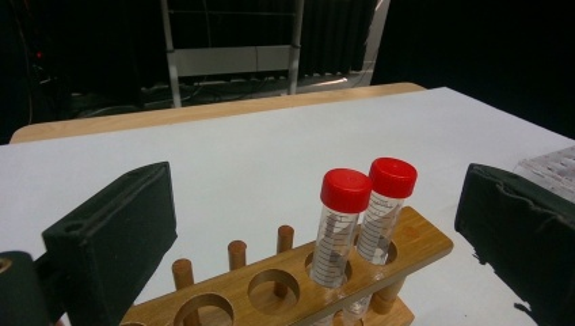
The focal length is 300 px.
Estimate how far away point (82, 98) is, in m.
1.796
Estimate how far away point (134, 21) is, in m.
1.796
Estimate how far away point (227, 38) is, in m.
1.957
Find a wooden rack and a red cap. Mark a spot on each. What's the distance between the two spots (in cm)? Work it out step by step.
Wooden rack: at (233, 299), depth ≈ 12.5 cm
Red cap: at (346, 186), depth ≈ 11.9 cm
Offset in the image plane ≈ 6.7 cm
Depth offset = 12.5 − 11.9 = 0.6 cm
Total distance = √(offset in the image plane² + depth offset²) = √(6.7² + 0.6²) = 6.7 cm
